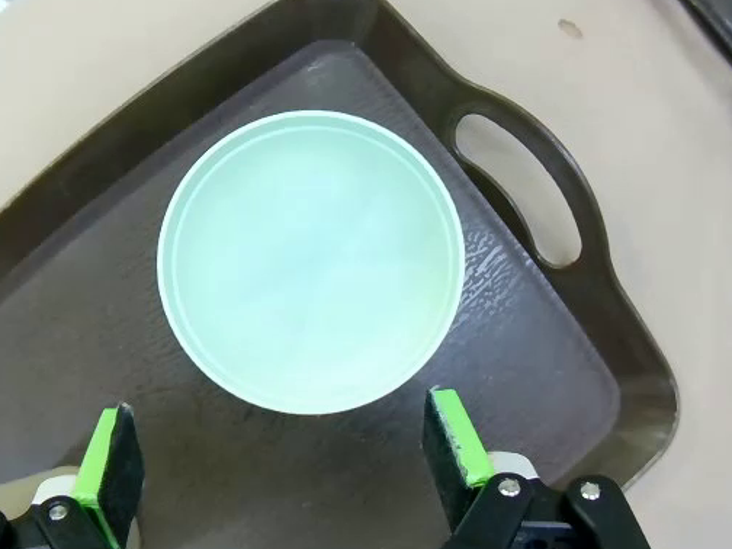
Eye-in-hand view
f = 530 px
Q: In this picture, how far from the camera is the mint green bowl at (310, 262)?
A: 19.9 centimeters.
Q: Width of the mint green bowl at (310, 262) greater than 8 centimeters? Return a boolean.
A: True
